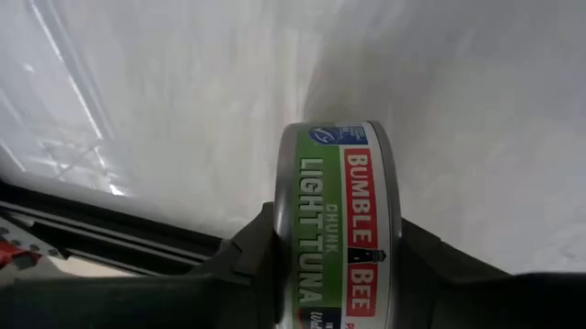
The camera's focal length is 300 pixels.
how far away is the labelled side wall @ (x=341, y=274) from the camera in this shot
About 7.5 cm
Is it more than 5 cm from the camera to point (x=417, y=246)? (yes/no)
Yes
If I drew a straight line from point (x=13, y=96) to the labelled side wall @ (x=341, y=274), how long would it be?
About 24.6 cm
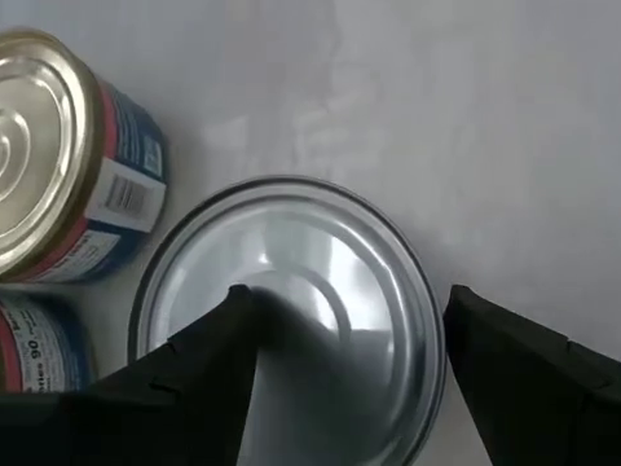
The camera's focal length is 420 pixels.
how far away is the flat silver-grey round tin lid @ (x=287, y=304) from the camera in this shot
About 10.8 cm
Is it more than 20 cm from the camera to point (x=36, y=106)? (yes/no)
No
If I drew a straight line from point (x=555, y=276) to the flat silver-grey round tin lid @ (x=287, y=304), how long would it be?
About 7.8 cm
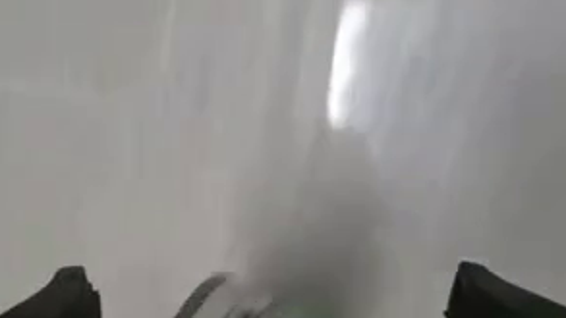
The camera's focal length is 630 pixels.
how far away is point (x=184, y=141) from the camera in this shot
About 20.0 cm
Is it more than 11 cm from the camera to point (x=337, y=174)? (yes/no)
Yes
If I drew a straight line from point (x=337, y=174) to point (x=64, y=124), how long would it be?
About 9.5 cm
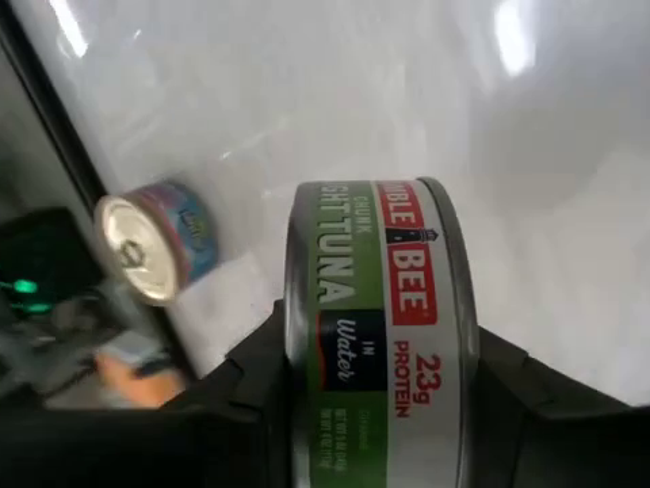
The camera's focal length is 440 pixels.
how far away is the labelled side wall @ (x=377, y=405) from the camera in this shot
About 7.1 cm
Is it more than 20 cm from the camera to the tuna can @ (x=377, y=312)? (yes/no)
No
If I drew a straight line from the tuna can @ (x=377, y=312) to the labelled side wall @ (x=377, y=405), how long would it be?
About 1.5 cm
